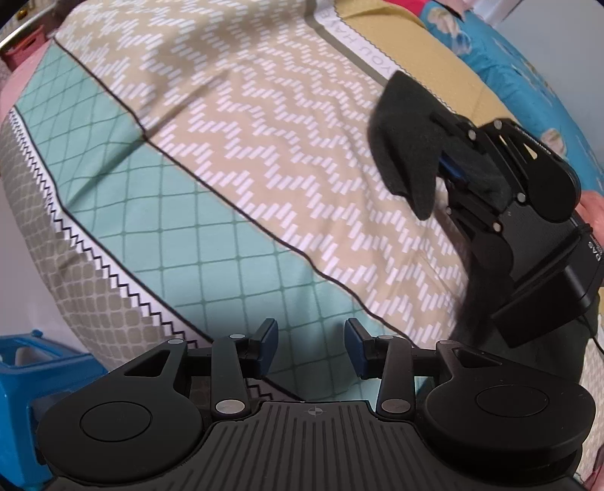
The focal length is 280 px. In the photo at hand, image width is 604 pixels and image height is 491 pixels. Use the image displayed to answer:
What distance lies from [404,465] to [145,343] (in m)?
0.167

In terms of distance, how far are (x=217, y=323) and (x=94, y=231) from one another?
0.355 feet

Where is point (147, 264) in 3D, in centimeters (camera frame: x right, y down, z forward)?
(-10.7, 0.5, 16.2)

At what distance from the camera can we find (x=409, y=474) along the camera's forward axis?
0.040 metres

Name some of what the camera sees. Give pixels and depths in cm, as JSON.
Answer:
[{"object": "patterned bedspread", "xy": [234, 158], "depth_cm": 20.4}]

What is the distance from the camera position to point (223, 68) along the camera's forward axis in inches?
8.41

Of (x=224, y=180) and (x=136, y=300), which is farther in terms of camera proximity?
(x=224, y=180)

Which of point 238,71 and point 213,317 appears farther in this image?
point 238,71

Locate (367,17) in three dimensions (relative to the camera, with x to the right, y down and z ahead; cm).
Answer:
(9.0, -38.9, 33.3)

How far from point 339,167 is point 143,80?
183 millimetres

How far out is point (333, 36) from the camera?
300 millimetres

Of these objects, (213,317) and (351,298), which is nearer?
(213,317)

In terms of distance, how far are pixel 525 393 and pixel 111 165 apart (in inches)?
9.81

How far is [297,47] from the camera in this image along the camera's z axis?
272 mm

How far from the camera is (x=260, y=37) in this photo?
9.56 inches

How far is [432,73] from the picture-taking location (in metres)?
0.350

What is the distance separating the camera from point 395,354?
0.292 ft

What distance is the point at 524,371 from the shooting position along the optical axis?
2.48 inches
